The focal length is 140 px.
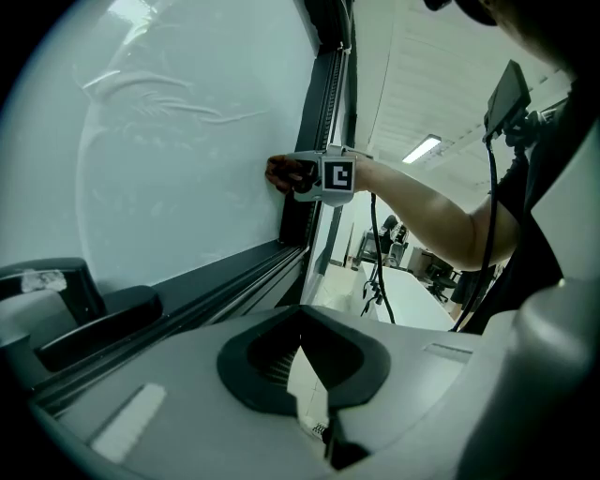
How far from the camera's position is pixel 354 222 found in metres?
3.119

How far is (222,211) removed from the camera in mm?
199

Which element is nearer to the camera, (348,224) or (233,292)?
(233,292)

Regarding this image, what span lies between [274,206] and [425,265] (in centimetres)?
474.6

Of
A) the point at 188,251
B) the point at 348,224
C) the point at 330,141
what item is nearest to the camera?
the point at 188,251

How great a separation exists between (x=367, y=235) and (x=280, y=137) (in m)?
3.351

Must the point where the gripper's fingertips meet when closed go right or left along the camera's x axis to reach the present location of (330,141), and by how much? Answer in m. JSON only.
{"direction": "right", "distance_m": 0.080}

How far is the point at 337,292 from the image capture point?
2081 mm

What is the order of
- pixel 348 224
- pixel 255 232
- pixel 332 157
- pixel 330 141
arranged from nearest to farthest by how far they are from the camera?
pixel 332 157 → pixel 255 232 → pixel 330 141 → pixel 348 224

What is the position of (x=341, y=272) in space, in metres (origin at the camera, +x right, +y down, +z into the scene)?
(0.857, 0.699, 2.787)

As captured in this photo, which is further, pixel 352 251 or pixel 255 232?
pixel 352 251

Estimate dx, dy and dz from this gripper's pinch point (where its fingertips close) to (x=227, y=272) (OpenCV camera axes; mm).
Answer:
(-112, -4, 78)

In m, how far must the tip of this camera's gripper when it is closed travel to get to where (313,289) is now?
1.811

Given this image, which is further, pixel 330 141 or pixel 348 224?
pixel 348 224

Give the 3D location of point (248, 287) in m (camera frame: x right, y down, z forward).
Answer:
(-0.069, 0.067, 0.180)

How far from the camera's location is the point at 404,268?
3.400 meters

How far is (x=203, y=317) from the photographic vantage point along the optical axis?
0.367 feet

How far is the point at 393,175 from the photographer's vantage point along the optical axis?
0.634 ft

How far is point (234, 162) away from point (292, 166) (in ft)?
0.379

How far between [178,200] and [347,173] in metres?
0.223

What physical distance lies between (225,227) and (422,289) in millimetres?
2085

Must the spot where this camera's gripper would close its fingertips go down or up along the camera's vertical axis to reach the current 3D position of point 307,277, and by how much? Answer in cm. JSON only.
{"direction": "down", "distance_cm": 9.3}

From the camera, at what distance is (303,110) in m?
0.333

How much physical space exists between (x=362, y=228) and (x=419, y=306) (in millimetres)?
2265

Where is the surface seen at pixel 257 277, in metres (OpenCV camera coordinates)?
(-0.064, 0.060, 0.204)

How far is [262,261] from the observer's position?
9.95 inches

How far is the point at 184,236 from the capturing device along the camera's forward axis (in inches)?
5.76
